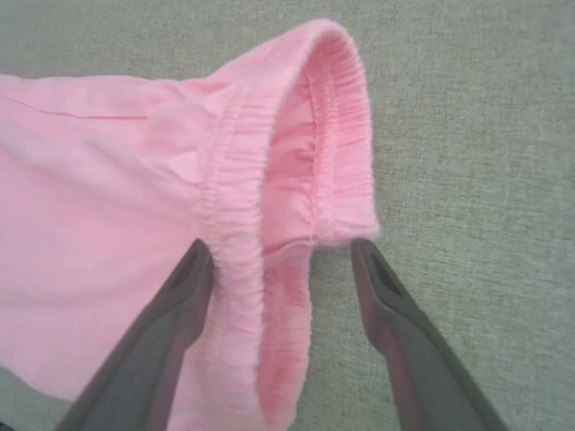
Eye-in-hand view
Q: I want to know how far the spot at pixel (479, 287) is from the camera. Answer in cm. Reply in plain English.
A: Approximately 12.2 cm.
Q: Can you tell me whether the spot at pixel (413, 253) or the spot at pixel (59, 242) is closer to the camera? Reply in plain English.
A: the spot at pixel (413, 253)
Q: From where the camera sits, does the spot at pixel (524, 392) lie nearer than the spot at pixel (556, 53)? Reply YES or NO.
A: YES
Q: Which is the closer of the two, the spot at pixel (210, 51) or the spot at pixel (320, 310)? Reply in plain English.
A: The spot at pixel (320, 310) is the nearer one.
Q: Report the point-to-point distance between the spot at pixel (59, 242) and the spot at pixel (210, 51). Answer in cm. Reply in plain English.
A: Somewhere around 12.1 cm.
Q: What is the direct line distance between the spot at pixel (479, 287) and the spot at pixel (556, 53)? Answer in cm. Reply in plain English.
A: I'd say 9.8 cm.
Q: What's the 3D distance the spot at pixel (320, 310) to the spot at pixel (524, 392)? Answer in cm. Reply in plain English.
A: They're about 7.2 cm apart.
